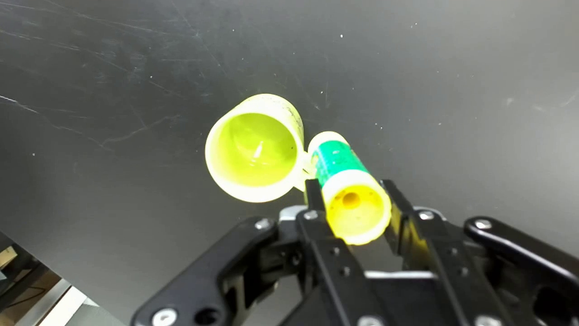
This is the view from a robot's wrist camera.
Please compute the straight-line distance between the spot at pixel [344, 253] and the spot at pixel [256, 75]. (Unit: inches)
Roughly 12 in in a straight line.

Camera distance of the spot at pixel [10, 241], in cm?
Estimated at 73 cm.

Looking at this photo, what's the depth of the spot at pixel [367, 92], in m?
It's roughly 0.36 m from the lens.

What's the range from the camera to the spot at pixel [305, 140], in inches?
The camera is 15 in from the spot at pixel [305, 140].

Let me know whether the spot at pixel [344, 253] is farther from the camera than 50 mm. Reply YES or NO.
YES

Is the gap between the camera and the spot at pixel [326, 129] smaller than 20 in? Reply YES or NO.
YES

